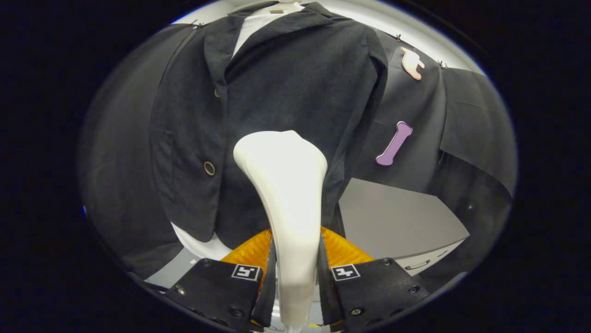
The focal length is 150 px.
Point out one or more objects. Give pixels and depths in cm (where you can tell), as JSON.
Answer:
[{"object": "white garment steamer", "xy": [288, 203]}, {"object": "white shirt collar", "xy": [258, 21]}, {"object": "grey cabinet", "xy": [397, 222]}, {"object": "ring button", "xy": [209, 168]}, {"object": "dark jacket", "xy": [295, 97], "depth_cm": 16.8}, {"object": "form", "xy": [198, 243]}]

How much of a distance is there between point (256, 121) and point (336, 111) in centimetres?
10.4

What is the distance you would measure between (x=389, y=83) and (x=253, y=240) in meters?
0.835

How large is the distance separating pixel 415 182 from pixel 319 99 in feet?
3.056

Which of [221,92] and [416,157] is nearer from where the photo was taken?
[221,92]

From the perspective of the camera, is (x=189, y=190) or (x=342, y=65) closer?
(x=342, y=65)

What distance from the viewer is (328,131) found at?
0.187 meters

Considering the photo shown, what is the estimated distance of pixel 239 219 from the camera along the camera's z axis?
0.229 metres

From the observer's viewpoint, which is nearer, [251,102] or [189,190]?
[251,102]

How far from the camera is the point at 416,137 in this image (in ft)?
2.186

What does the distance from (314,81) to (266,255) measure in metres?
0.216

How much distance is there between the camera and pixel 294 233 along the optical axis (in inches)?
4.22

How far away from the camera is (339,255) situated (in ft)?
0.282

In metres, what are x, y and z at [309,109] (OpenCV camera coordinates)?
(0.012, -0.091, 0.176)

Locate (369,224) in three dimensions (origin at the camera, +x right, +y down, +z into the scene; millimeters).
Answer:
(147, 124, 279)

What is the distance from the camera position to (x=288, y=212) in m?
0.114

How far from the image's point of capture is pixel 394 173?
792 millimetres

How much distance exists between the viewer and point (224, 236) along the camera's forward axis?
236 mm
